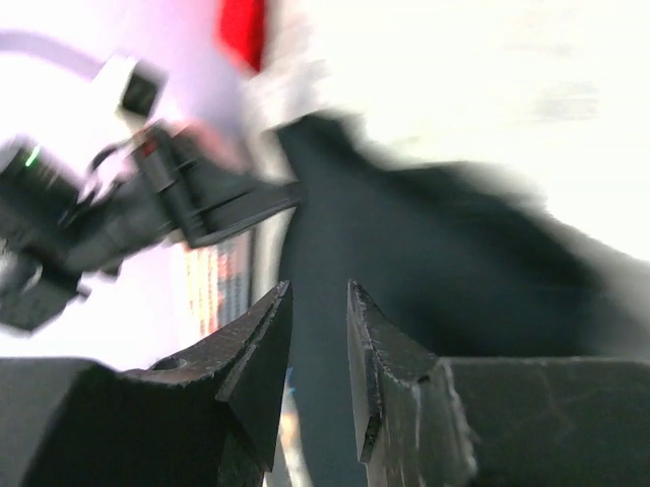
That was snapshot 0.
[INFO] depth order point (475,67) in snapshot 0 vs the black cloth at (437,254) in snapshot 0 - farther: The black cloth at (437,254) in snapshot 0
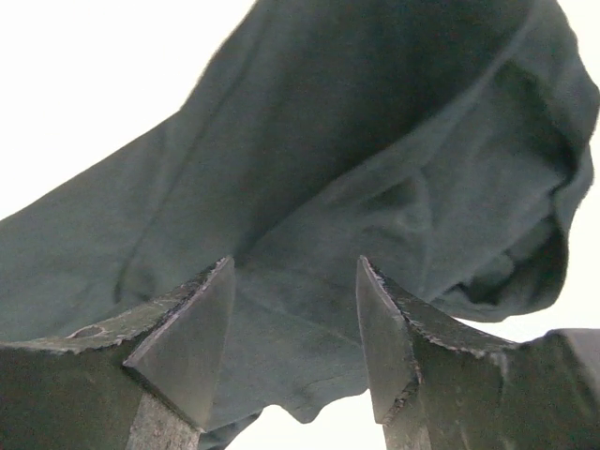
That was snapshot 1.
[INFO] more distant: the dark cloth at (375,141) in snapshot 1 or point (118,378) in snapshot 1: The dark cloth at (375,141) in snapshot 1
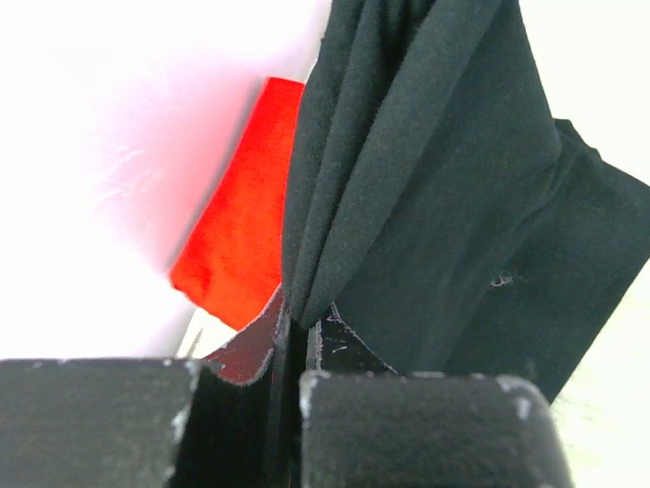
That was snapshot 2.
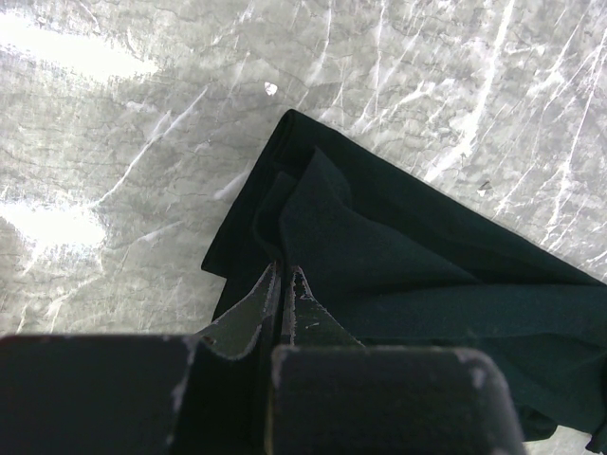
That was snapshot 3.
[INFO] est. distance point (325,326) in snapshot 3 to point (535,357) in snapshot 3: 335 millimetres
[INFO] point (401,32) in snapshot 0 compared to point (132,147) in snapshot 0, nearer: Point (401,32) in snapshot 0
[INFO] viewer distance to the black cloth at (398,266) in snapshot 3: 256 millimetres
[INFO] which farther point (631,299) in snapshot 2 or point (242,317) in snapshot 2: Point (242,317) in snapshot 2
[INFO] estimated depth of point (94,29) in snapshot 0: 559 millimetres
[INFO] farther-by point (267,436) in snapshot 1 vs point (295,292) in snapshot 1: 94 millimetres
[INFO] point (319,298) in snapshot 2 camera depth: 108 millimetres
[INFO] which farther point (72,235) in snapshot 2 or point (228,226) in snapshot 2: Point (228,226) in snapshot 2
